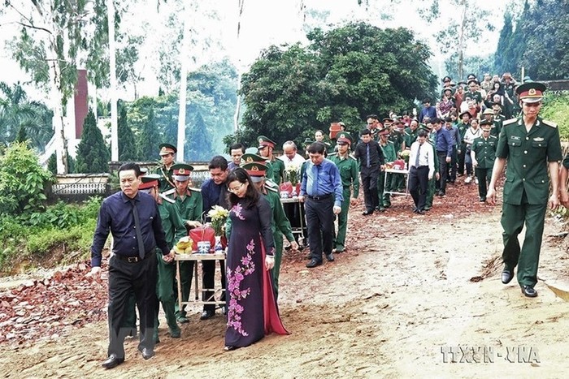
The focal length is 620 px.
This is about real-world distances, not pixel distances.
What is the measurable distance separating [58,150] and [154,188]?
70.8ft

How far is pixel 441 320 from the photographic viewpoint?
571 cm

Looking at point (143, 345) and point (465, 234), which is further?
point (465, 234)

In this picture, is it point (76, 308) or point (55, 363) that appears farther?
point (76, 308)

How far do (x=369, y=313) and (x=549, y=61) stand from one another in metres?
23.1

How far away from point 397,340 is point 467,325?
2.04 ft

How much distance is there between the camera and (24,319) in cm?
920

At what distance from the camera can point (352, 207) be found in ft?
48.2

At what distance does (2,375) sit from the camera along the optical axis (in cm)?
662

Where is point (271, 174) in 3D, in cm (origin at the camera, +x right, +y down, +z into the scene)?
(-21, -23, 959)

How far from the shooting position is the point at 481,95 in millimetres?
18297

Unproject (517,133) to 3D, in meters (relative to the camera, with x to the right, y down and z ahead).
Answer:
(2.13, -0.51, 5.64)

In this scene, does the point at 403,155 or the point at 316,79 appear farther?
the point at 316,79

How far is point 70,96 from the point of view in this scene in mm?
27406

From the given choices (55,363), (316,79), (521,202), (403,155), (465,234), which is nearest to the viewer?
(521,202)

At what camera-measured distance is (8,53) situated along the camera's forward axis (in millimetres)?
39094

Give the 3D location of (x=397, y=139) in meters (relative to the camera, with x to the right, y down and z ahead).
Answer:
(2.87, -1.28, 15.75)

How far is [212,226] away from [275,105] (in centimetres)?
1445

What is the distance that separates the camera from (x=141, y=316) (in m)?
6.02

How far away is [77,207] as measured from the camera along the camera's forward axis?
2034cm

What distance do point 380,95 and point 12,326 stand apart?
1530cm

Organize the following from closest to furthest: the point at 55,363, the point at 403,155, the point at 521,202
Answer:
the point at 521,202
the point at 55,363
the point at 403,155

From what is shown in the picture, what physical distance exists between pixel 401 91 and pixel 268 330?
57.9 feet
